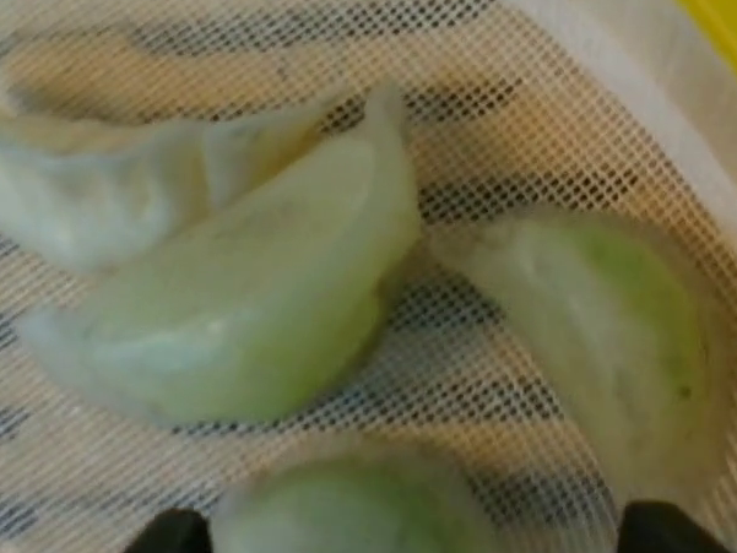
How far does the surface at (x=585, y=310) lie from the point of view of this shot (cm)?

13.6 cm

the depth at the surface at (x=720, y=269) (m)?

0.140 m

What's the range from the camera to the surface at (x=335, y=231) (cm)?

13.2 cm

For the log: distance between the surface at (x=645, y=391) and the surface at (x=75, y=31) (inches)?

3.9 in

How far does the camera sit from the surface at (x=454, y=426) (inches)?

5.9 in

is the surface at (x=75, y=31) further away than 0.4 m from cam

no

